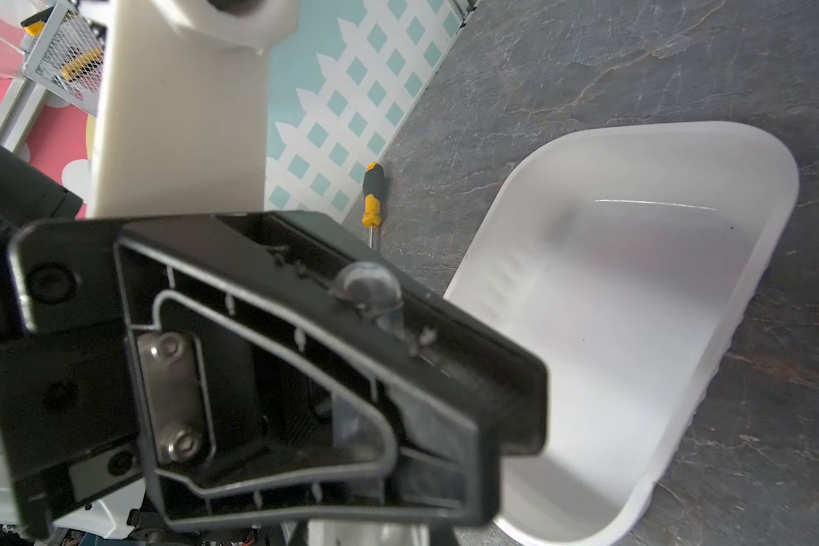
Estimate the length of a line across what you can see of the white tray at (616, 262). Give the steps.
Real size ≈ 16.6 cm
Edges: (469, 249), (713, 374)
Size in the image = √((713 − 469)² + (374 − 249)²) = 274 px
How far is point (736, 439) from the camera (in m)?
0.197
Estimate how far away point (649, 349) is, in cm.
23.9
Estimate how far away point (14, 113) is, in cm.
44.3
